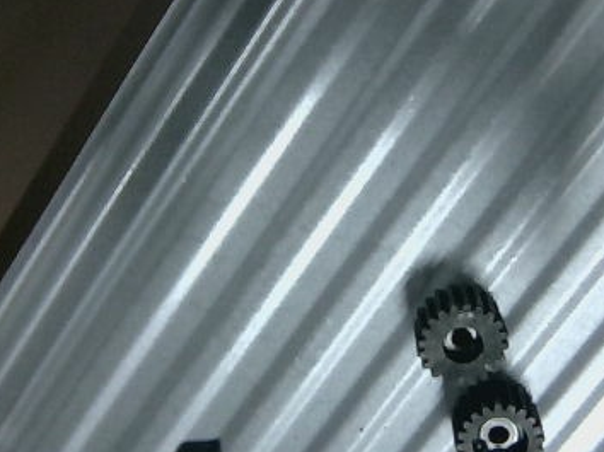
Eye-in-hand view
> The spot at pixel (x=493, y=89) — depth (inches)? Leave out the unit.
7.0
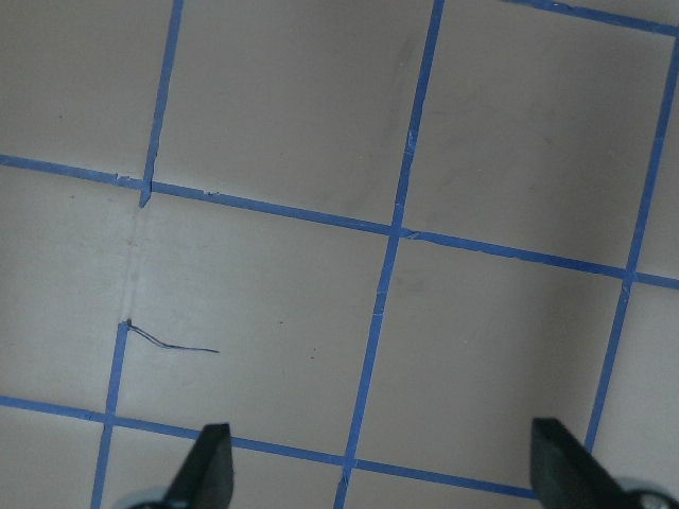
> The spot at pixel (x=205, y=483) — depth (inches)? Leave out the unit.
4.6
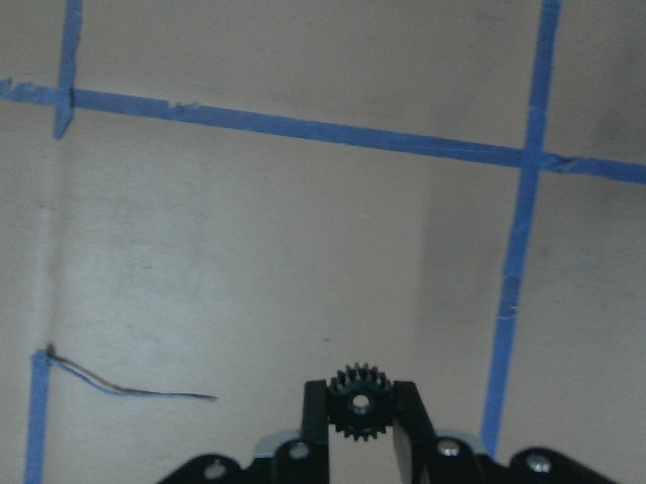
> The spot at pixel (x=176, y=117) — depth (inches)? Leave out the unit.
9.7
